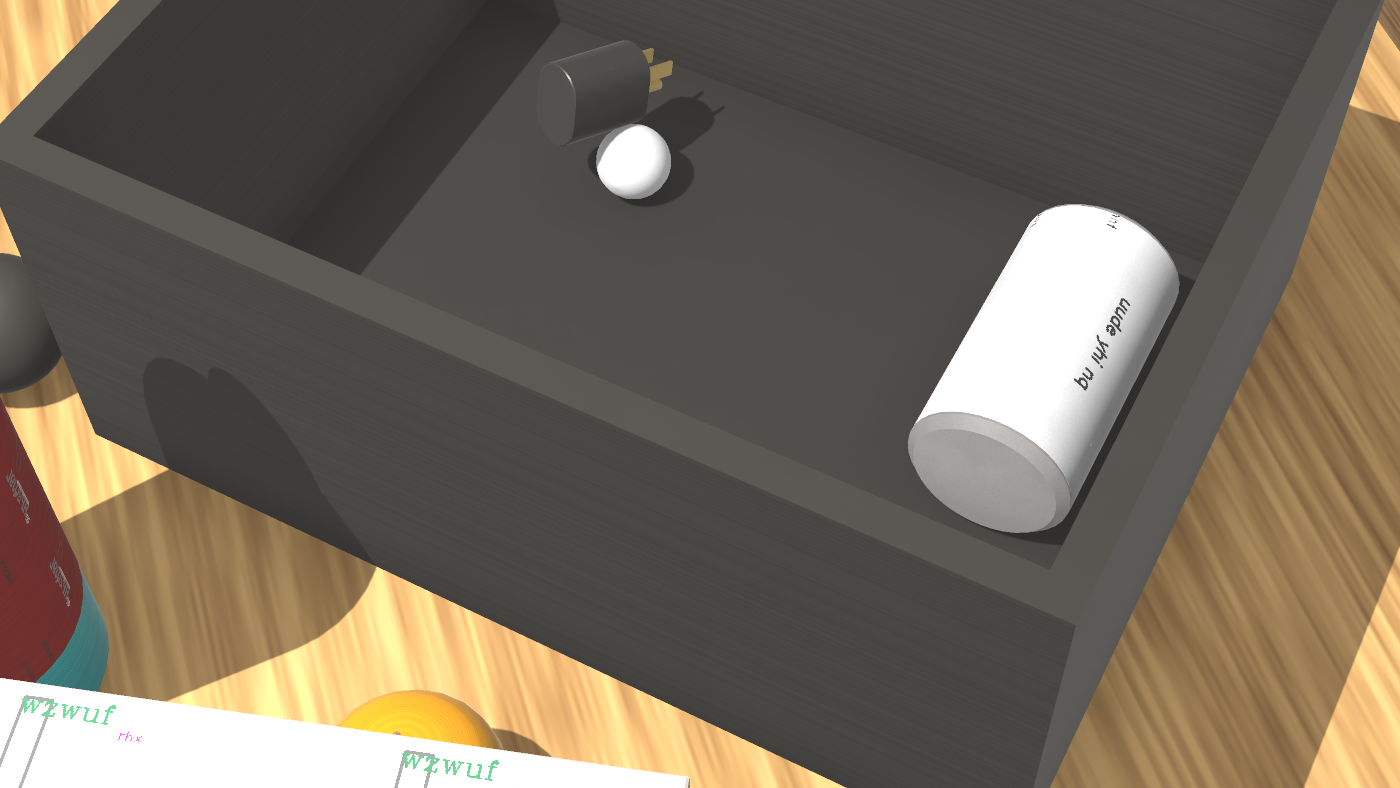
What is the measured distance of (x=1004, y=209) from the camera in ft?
3.043

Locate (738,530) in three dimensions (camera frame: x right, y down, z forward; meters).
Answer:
(0.012, 0.043, 0.671)

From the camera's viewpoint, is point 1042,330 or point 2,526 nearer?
point 2,526

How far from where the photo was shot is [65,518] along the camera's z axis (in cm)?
84.4

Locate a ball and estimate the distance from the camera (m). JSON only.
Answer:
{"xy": [633, 161], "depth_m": 0.909}

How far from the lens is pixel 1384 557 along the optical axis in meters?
0.827

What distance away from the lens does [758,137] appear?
0.954m

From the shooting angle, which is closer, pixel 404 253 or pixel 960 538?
pixel 960 538

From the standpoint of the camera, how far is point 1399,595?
817 millimetres

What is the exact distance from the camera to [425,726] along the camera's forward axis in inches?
28.38

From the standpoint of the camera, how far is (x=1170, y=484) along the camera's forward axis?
2.426 feet

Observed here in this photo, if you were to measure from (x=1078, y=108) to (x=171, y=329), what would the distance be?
372mm

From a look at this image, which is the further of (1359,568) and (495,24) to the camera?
(495,24)

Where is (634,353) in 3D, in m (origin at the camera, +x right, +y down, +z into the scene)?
(-0.027, -0.017, 0.884)

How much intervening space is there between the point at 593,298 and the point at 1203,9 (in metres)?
0.273

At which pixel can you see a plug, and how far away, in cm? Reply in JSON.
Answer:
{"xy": [597, 91], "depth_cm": 88.9}

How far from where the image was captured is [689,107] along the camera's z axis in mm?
965

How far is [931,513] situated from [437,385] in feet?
0.756

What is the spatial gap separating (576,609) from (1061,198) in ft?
0.975
